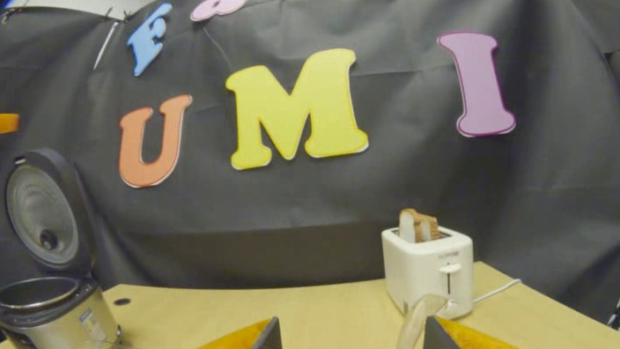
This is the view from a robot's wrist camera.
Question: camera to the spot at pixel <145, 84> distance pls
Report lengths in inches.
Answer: Its depth is about 36.6 inches.

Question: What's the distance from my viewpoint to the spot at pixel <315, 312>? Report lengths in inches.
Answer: 21.0 inches, roughly.

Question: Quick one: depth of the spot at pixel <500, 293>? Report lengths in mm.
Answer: 440 millimeters, roughly.

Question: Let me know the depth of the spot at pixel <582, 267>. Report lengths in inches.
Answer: Around 17.9 inches.

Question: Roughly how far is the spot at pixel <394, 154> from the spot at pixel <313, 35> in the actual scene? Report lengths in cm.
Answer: Around 44.6 centimeters.

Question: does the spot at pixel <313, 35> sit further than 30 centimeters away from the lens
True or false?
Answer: True.

